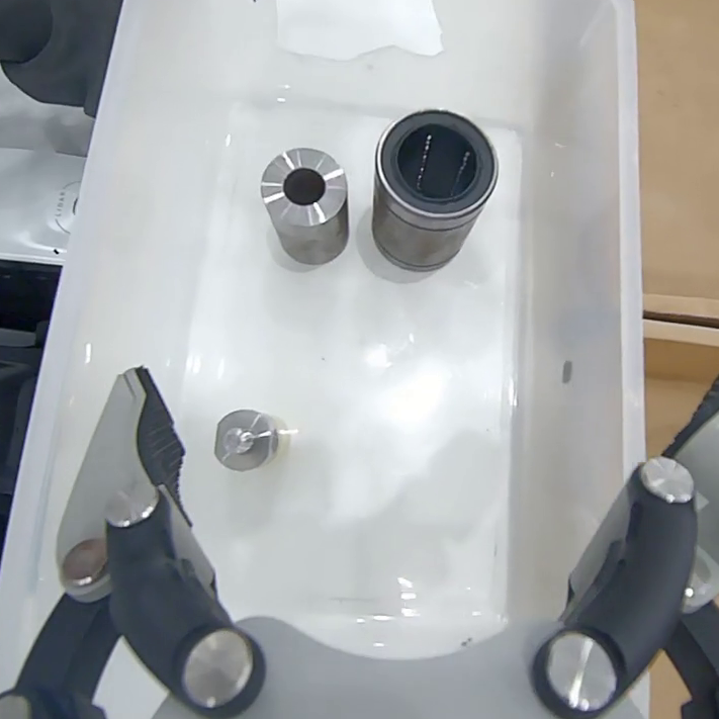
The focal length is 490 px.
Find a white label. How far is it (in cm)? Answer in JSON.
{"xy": [356, 15], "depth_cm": 21.7}
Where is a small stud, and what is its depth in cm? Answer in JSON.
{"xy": [247, 442], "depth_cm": 19.6}
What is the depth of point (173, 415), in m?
0.24
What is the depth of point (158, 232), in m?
0.22
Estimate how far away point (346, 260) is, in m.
0.26
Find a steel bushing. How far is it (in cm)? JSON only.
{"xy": [303, 202], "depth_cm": 22.5}
